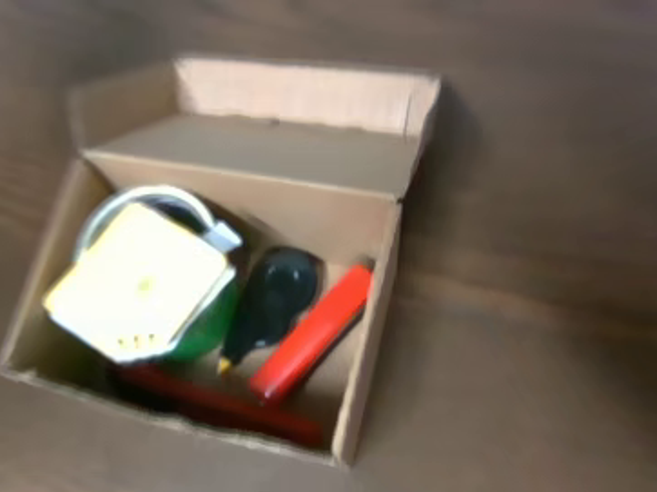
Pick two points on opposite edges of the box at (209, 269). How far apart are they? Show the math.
Physical span ≈ 26.5 cm
Endpoints: (173, 428), (257, 61)
Span in pixels = √((257 - 173)² + (428 - 61)²) = 376 px
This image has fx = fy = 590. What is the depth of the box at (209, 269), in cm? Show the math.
Distance from the camera = focal length × physical span / span in pixels = 590 × 26.5 / 376 = 41.6 cm
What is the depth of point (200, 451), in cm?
38.3
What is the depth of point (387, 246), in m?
0.309
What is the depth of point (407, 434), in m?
0.357
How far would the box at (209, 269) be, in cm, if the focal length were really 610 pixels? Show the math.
Distance from the camera = focal length × physical span / span in pixels = 610 × 26.5 / 376 = 43.0 cm
